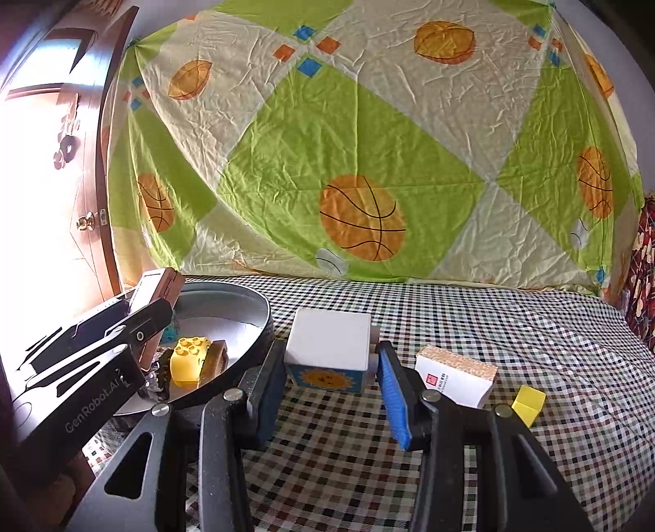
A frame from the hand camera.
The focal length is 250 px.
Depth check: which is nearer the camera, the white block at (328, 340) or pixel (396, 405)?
Pixel (396, 405)
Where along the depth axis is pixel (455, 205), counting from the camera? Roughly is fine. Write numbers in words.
Fifteen inches
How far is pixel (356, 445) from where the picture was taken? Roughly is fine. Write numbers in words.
Seven inches
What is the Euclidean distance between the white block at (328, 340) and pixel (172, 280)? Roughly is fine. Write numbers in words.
Five inches
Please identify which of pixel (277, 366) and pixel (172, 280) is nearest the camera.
Pixel (277, 366)
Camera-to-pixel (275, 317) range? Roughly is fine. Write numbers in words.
Fifteen inches
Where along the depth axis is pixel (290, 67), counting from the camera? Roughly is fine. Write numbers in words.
Fourteen inches
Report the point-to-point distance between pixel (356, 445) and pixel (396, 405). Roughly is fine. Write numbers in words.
Five inches
